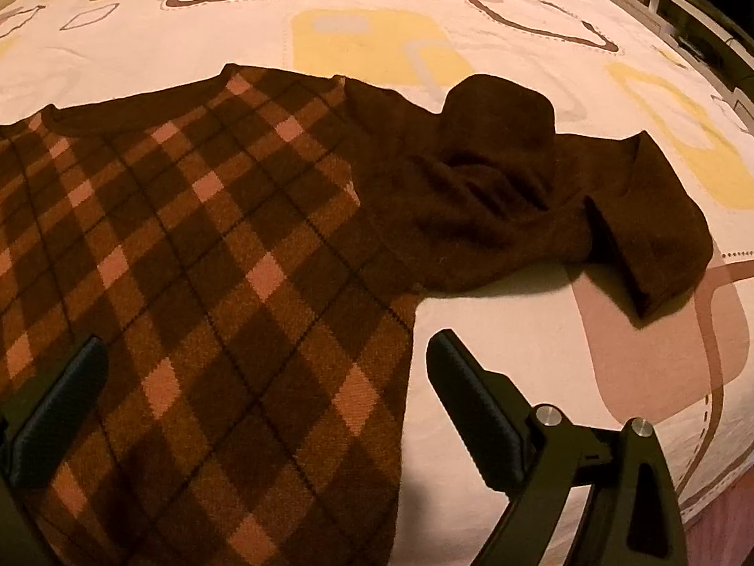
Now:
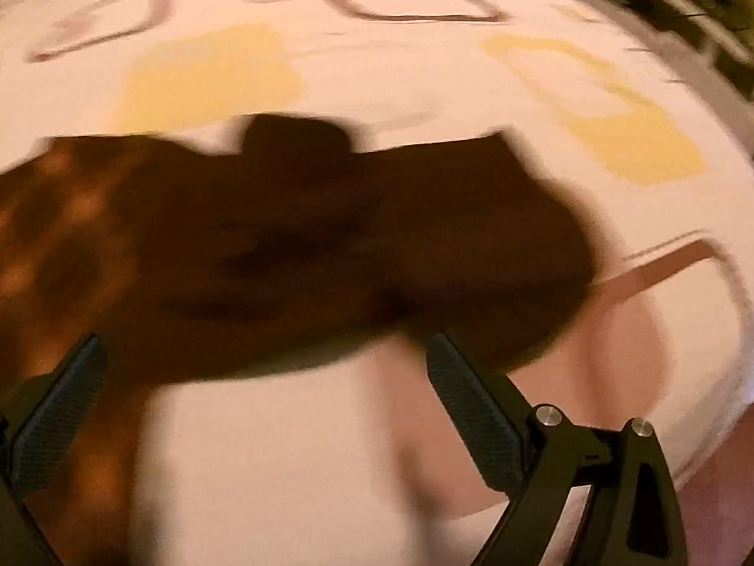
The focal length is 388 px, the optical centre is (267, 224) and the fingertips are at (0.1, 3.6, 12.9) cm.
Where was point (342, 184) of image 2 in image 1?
[544, 152]
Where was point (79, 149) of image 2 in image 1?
[263, 80]
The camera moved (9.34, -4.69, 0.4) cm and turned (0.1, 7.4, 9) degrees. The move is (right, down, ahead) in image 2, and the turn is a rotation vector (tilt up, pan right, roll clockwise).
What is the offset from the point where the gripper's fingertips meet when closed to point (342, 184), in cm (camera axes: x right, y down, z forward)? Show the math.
Same point in image 1: (544, 152)
Lens distortion: too large to triangulate
Depth by eye ≈ 20.5 cm
Right of the camera = (x − centre x) × depth / focal length = (342 − 267) × 20.5 / 388 = 4.0 cm
Down from the camera = (y − centre y) × depth / focal length = (184 − 224) × 20.5 / 388 = -2.1 cm
From the fingertips = (right, down, depth) − fingertips = (4.0, -2.1, 20.5) − (0.1, 3.6, 12.9) = (3.9, -5.7, 7.6) cm
Would closing now pinch that exact spot? no
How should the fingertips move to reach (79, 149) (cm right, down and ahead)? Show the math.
Same point in image 1: (263, 80)
Lens distortion: too large to triangulate
Depth by eye ≈ 28.6 cm
Right of the camera ≈ -15.4 cm
Down from the camera ≈ -6.1 cm
From the fingertips = (right, down, depth) − fingertips = (-15.4, -6.1, 28.6) − (0.1, 3.6, 12.9) = (-15.5, -9.7, 15.7) cm
Would closing now pinch that exact spot? no
